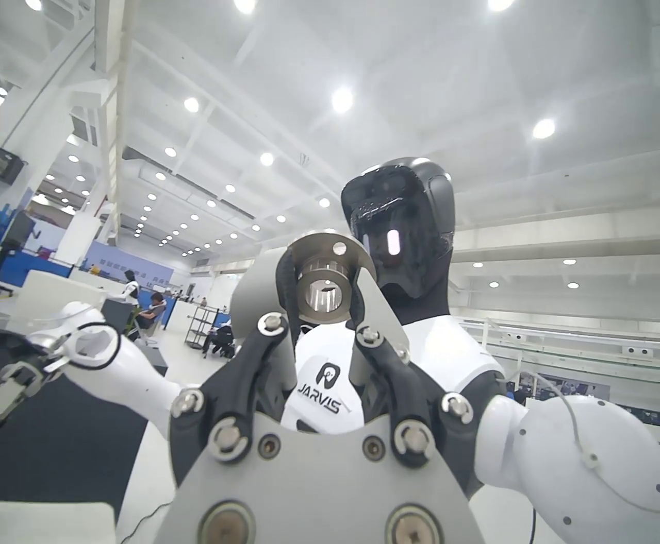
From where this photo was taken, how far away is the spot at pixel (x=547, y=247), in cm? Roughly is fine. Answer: The camera is 432 centimetres from the spot at pixel (x=547, y=247).
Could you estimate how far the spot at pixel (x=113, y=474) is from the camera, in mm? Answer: About 931 millimetres from the camera.
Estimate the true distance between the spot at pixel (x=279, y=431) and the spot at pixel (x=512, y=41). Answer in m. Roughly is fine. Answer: Looks like 4.38 metres.
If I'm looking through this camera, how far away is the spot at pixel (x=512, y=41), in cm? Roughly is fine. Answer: Somewhere near 258 centimetres.
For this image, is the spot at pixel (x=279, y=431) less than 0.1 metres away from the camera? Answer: yes
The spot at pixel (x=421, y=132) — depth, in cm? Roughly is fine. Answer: Estimated at 384 centimetres.
